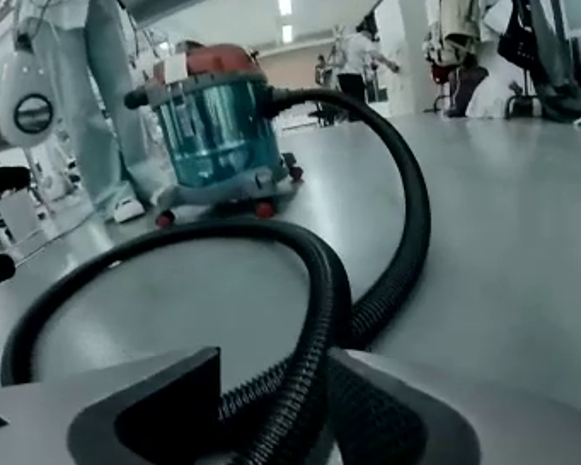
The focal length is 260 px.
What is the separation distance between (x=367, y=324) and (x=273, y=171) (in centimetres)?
46.7

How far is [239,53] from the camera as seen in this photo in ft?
1.728

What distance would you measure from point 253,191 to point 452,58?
8.457 ft

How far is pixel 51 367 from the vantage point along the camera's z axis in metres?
0.246

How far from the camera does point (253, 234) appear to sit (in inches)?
18.55

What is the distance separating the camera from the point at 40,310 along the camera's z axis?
13.39 inches

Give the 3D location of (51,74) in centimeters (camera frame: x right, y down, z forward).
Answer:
(-88.0, -59.1, 63.2)

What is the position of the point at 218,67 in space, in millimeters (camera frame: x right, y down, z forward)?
(-159, -378, 509)

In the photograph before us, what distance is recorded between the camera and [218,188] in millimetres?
580

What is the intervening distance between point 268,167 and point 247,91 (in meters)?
0.191

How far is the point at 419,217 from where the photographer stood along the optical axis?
13.62 inches

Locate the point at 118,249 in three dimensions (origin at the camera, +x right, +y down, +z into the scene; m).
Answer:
(-0.383, 0.041, 0.503)

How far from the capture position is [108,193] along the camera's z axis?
84.6cm

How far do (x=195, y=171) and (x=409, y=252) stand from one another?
497 mm

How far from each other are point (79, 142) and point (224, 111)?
2.234ft

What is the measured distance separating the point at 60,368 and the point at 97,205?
80.8 cm

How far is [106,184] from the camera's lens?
843mm

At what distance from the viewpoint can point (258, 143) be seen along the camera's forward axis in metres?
0.600
